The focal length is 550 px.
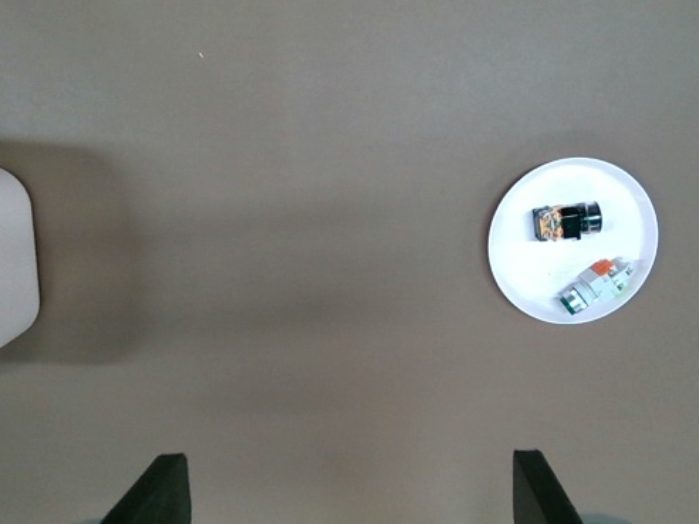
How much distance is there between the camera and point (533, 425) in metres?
0.65

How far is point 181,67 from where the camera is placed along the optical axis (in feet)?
1.94

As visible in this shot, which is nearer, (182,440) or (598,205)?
(598,205)

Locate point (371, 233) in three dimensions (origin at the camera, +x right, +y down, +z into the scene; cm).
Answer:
(2.5, -3.2, 61.5)

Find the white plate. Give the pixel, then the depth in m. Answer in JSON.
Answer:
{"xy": [524, 264], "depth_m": 0.603}

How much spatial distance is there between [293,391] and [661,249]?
455mm

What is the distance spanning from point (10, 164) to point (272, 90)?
0.30 metres

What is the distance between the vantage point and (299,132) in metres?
0.60

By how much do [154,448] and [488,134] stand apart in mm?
549

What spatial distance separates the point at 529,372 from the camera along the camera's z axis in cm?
63.6

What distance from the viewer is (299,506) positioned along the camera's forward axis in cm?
70.0

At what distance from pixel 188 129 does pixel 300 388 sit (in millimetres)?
321

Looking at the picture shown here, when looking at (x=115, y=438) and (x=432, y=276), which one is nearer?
(x=432, y=276)

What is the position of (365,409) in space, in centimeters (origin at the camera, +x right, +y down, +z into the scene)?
(2.0, 17.8, 66.2)

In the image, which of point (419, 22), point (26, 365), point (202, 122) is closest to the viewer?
point (419, 22)

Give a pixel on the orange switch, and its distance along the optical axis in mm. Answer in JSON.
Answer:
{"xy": [567, 220], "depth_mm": 567}

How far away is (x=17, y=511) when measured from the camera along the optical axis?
2.405 ft

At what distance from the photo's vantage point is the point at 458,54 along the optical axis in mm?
565

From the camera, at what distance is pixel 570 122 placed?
22.47 inches
